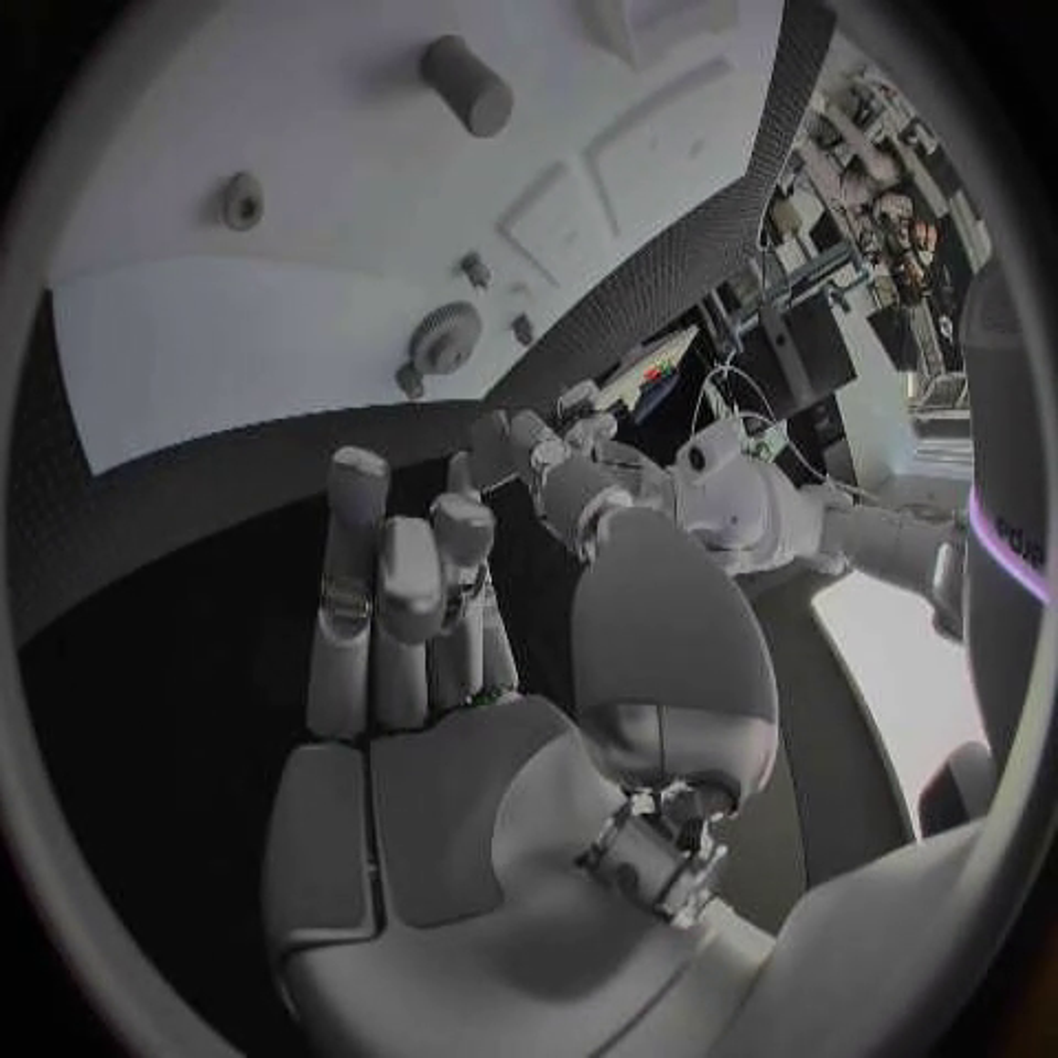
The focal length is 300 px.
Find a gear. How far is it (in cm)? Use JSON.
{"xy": [448, 338], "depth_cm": 20.0}
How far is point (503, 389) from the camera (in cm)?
41.0
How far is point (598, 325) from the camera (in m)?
0.392
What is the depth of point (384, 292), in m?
0.141
